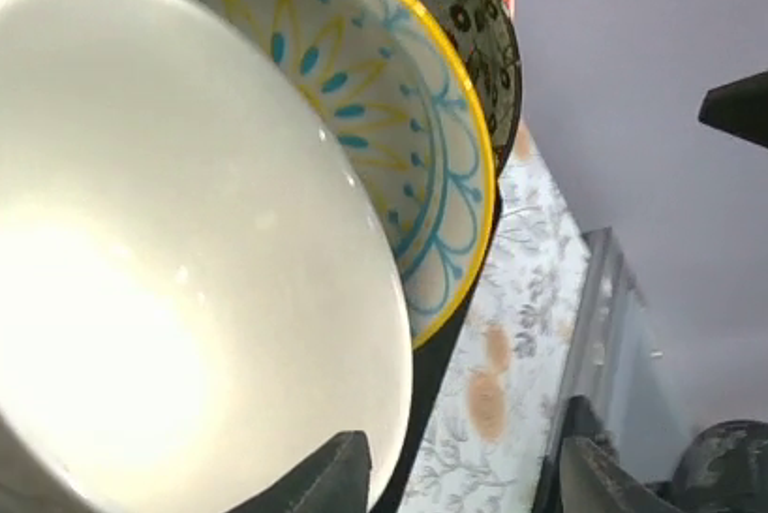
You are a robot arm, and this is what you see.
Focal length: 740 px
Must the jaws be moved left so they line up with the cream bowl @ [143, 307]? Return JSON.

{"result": true}

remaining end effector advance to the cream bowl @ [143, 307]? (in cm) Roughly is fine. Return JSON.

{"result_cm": 3}

